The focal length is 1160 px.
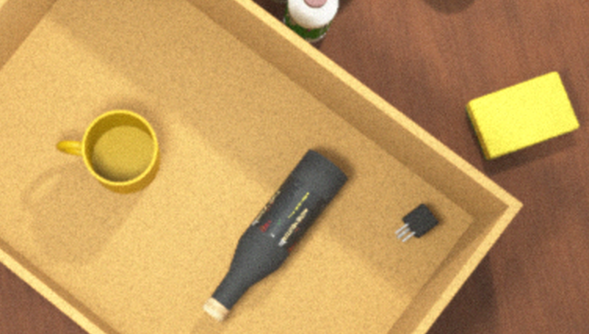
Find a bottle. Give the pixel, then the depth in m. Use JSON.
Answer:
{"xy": [310, 8], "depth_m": 1.372}

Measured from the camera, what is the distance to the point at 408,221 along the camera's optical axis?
4.689ft

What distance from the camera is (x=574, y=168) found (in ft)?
4.866

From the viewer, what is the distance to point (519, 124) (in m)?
1.454

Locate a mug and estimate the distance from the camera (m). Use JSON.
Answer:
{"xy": [118, 151], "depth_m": 1.436}

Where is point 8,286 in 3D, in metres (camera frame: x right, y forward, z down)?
(-0.353, 1.412, 0.148)

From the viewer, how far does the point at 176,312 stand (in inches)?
55.95

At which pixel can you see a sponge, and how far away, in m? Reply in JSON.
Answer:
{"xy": [520, 116], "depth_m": 1.455}

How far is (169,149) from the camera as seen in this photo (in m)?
1.446

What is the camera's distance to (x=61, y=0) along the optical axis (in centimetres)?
145.9

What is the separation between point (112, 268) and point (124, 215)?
68 mm

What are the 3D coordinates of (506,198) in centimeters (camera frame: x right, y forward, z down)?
(22.8, 129.9, 3.4)

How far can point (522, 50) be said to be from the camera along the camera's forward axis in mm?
1497

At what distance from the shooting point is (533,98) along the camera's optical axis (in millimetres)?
1460

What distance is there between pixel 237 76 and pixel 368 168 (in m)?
0.200
